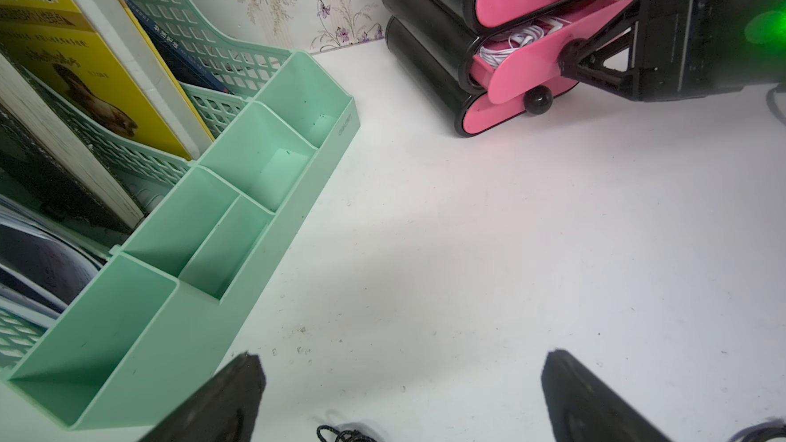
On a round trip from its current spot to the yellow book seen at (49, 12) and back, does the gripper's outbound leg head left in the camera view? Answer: yes
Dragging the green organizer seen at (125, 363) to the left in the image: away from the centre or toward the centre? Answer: away from the centre
